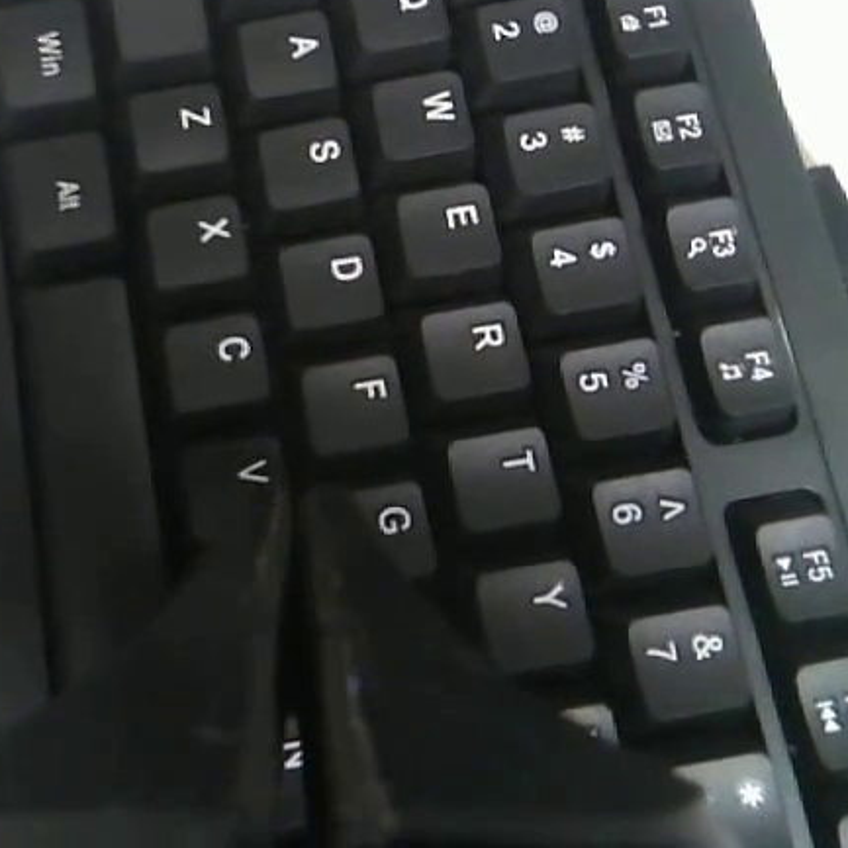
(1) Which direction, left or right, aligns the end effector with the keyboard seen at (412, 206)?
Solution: Right
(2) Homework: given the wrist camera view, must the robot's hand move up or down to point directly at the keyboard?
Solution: Up
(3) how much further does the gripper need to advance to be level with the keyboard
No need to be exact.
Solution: Approximately 4 cm
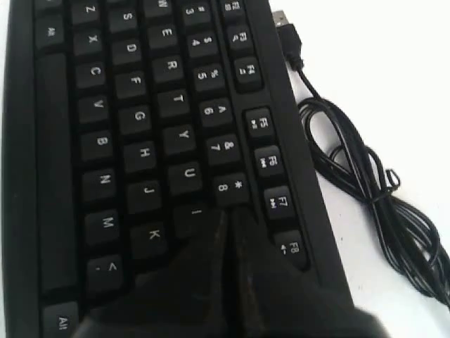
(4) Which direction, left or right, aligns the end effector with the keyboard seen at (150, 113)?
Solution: Left
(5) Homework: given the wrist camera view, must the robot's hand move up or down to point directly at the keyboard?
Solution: Up
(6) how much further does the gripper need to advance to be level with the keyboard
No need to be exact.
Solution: Approximately 6 cm
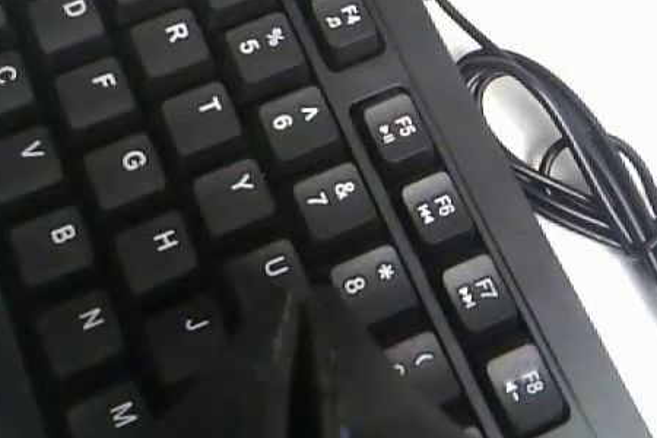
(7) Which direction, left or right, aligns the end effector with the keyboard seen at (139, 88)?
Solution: Left
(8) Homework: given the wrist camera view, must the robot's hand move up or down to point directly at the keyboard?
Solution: Up
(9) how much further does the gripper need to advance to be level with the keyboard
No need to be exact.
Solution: Approximately 5 cm
